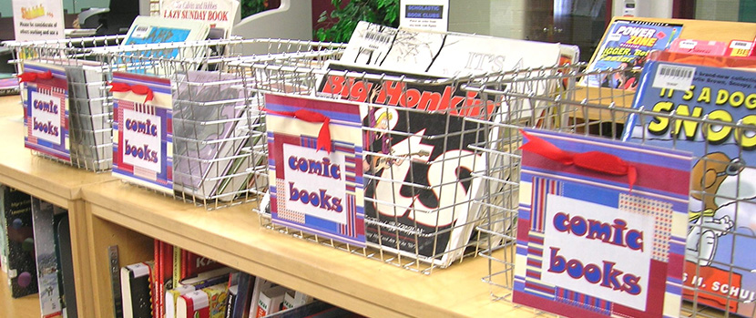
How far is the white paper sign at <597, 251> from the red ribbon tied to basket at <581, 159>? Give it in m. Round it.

Somewhere around 0.08 meters.

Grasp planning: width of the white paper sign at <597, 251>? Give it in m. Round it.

My estimate is 0.11 meters.

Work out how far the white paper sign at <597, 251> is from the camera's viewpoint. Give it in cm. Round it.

102 centimeters or so.

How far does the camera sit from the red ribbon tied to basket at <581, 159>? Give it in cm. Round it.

It's about 102 centimeters away.

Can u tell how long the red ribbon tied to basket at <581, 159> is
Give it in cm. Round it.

10 centimeters or so.

